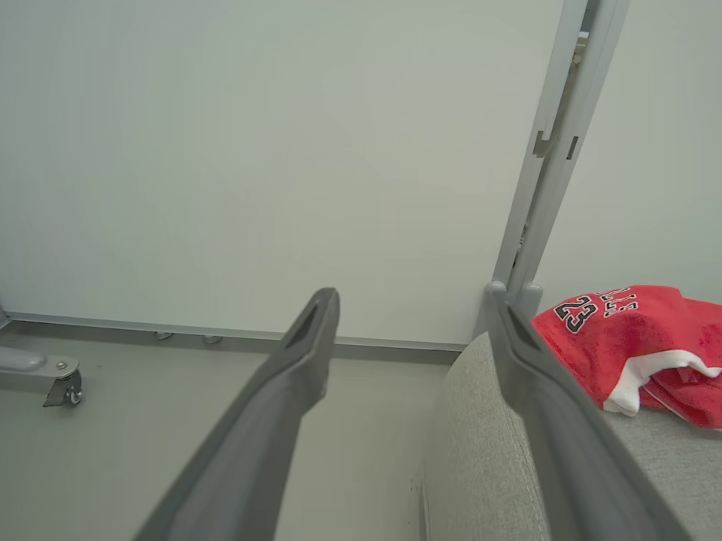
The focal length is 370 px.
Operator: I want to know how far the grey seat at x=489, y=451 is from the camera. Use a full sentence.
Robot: From the viewpoint of this photo, the grey seat at x=489, y=451 is 0.283 metres away.
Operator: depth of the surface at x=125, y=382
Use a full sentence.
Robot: The camera sees the surface at x=125, y=382 at a depth of 0.721 metres.
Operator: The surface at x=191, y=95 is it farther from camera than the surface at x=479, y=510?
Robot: yes
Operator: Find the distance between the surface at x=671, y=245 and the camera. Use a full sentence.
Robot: The surface at x=671, y=245 is at a depth of 0.546 metres.
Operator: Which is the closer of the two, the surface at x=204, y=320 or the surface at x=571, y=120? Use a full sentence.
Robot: Looking at the surface at x=204, y=320 and the surface at x=571, y=120, the camera sits closer to the surface at x=571, y=120.
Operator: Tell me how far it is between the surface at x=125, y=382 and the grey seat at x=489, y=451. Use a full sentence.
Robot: The Euclidean distance from the surface at x=125, y=382 to the grey seat at x=489, y=451 measures 0.705 metres.
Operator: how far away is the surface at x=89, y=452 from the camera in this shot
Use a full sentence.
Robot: The distance from the camera to the surface at x=89, y=452 is 0.579 metres.
